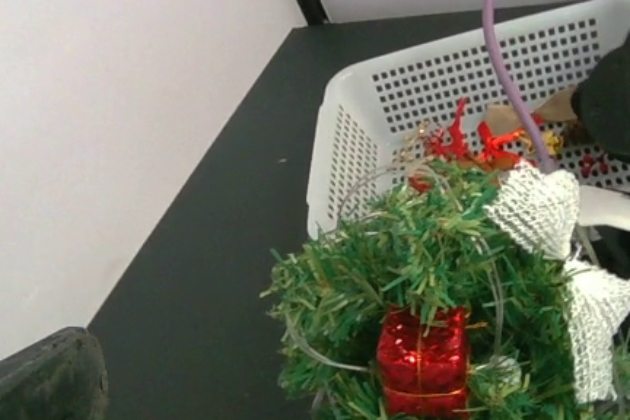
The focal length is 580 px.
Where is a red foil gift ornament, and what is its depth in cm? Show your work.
Pixel: (420, 358)
Opposite edges: (422, 416), (424, 324)
Size in the image = √((424 - 422)² + (416 - 324)²) = 92 px
Actual size ≈ 3.9 cm
Depth = focal length · actual size / size in the image = 580 · 3.9 / 92 = 24.6 cm
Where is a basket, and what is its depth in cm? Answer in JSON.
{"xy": [375, 102], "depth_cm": 67.5}
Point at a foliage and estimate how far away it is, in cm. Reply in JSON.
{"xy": [428, 251], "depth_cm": 22.2}
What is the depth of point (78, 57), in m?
0.648
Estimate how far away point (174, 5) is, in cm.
77.1
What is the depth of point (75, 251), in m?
0.651
